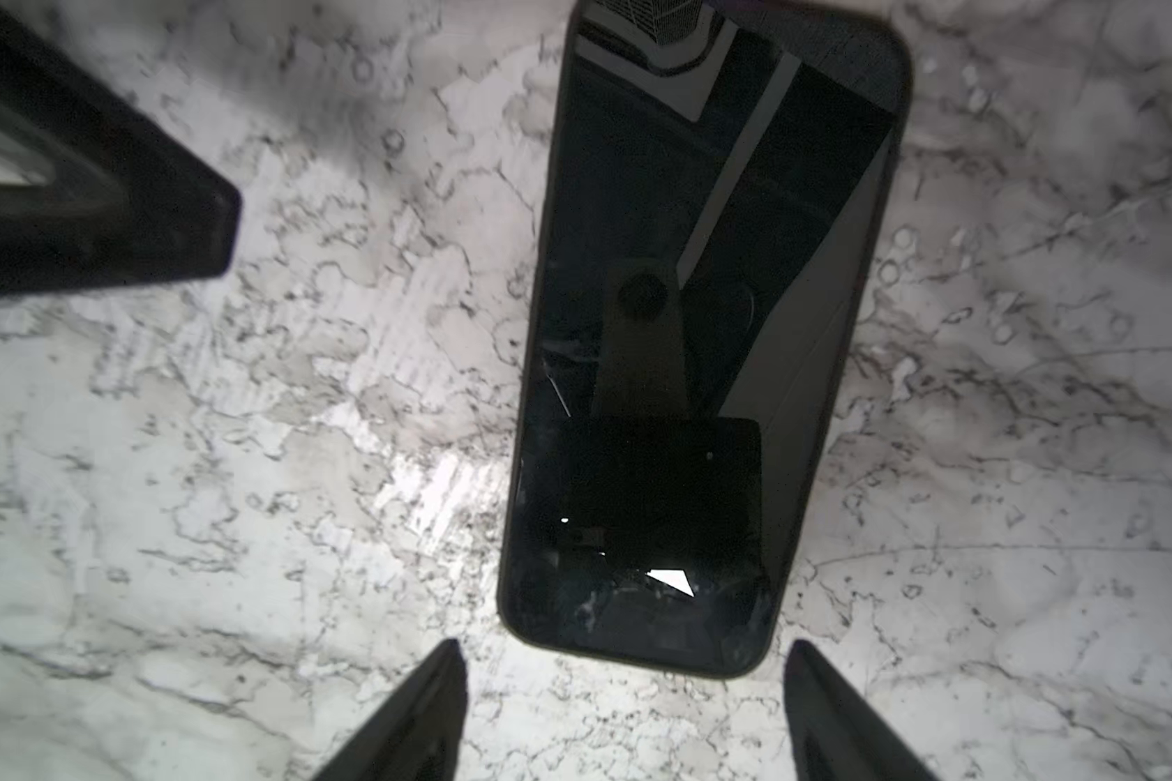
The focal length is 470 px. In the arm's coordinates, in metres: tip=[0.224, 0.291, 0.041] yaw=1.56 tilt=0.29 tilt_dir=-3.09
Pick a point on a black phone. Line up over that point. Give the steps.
Black phone: at (732, 109)
Spot straight below the gripper: (624, 572)
Offset right in the picture: about 0.026 m
Offset up in the picture: about 0.111 m
Picture right, in the arm's axes = (cos(yaw), sin(yaw)) = (cos(1.56), sin(1.56)) = (0.011, 1.000)
Picture up, in the arm's axes = (-sin(yaw), cos(yaw)) = (-1.000, 0.011)
Move = offset right * picture right + offset up * picture up = 0.026 * (0.011, 1.000) + 0.111 * (-1.000, 0.011) = (-0.111, 0.027) m
Target = tip + move = (0.224, 0.291) + (-0.111, 0.027) = (0.113, 0.318) m
Length of the move = sqrt((-0.111)^2 + 0.027^2) = 0.114 m
Lined up to begin with (within 0.02 m)? 0.114 >= 0.02, so no
